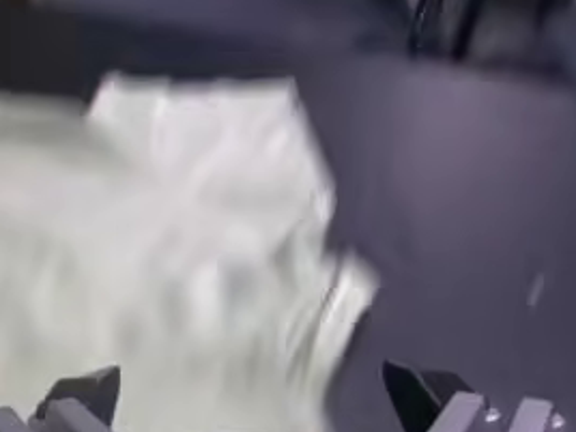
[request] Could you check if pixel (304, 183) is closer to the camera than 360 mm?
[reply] No
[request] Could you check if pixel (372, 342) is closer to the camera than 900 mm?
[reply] Yes
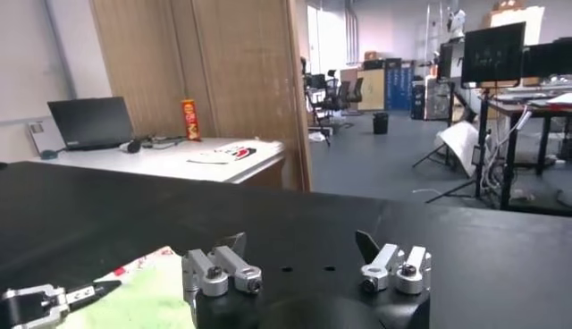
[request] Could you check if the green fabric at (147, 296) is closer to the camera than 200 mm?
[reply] No
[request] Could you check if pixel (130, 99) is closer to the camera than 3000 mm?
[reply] Yes
